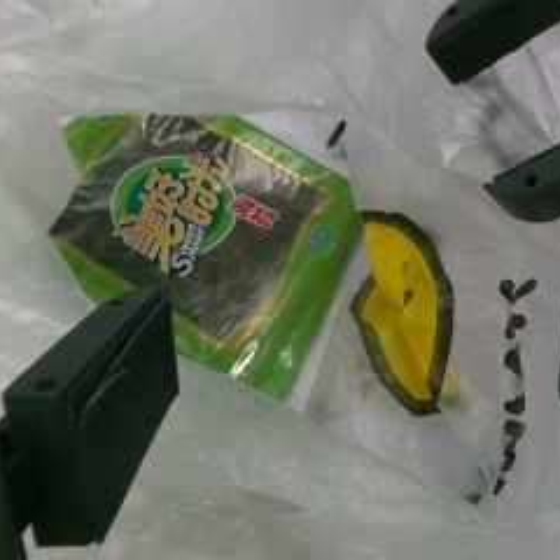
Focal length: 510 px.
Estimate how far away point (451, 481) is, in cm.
19.7
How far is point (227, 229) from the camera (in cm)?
20.9
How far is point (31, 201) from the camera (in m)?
0.208
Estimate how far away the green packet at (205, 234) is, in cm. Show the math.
Real size ~ 11.3 cm
Opposite edges: (80, 176), (332, 293)
Apparent size = sqrt((332 - 80)**2 + (293 - 176)**2) = 278 px
Distance = focal length * real size / apparent size = 510 * 11.3 / 278 = 20.7 cm
